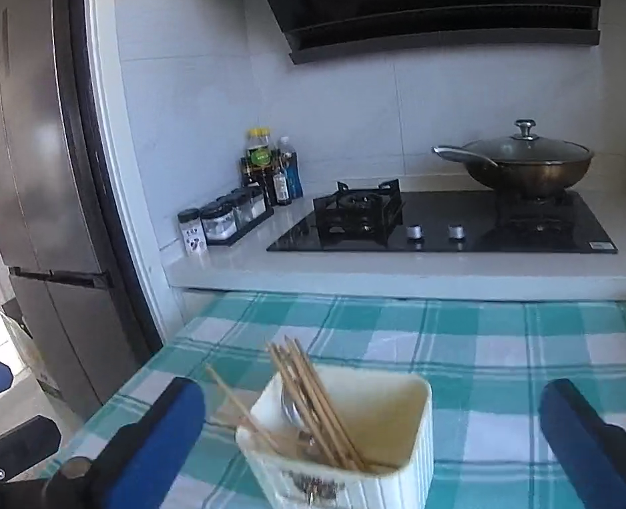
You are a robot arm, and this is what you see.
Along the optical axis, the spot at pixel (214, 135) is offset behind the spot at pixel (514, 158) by 40.0 centimeters.
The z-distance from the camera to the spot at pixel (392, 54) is 110.3 centimeters.
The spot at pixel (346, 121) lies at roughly 124.2 centimeters from the camera.
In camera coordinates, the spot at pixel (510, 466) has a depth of 36.9 centimeters.
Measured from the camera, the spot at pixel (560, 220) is 77.1 centimeters away.
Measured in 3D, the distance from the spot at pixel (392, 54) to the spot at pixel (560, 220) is 69.3 centimeters.
